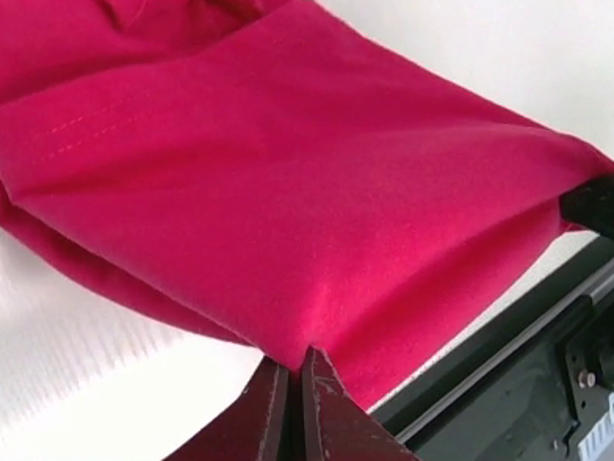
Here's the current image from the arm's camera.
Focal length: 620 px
How far off is point (600, 421) from whoever took this picture (metres)? Format: JSON
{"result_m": 0.479}
Which is more close to camera, point (569, 204) or point (475, 348)? Format: JSON
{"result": "point (569, 204)"}
closer to camera: point (440, 375) or point (227, 449)? Format: JSON
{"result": "point (227, 449)"}
What's the camera depth reading for point (523, 301) (metres)? Format: JSON
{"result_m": 0.428}
How far does point (221, 275) lie from the point of view of this shot (metres)? Format: JSON
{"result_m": 0.159}
Tell me the distance between point (440, 375) and point (221, 275). Give it in metres. Format: JSON
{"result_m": 0.250}
